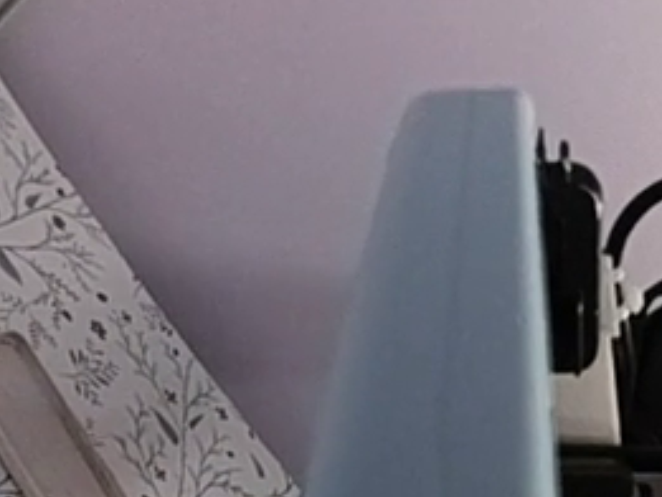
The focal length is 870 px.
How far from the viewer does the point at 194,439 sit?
66.0 cm

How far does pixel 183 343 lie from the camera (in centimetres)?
74.5

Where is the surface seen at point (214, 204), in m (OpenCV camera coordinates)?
(-0.105, -0.040, 0.774)

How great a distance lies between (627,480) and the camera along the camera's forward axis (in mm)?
182

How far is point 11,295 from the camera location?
23.19 inches

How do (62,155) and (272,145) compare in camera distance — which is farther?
(62,155)

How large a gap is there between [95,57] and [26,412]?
38.2 cm

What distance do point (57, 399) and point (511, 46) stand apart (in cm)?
44.3

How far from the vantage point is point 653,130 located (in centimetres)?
67.6

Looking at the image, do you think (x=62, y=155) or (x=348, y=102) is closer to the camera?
(x=348, y=102)

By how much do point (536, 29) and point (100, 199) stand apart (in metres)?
0.419

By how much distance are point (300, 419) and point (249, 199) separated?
20.5 cm

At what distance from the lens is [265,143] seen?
75.5cm

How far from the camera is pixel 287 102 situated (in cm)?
74.5

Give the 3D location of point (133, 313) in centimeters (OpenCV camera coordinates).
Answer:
(-16.5, 5.0, 71.0)

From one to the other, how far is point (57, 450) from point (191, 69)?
1.222 feet

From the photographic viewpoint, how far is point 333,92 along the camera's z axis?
2.412ft

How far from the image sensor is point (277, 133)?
2.464ft

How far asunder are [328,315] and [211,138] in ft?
0.620

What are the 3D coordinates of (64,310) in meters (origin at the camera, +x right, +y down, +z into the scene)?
(-0.200, 0.042, 0.629)
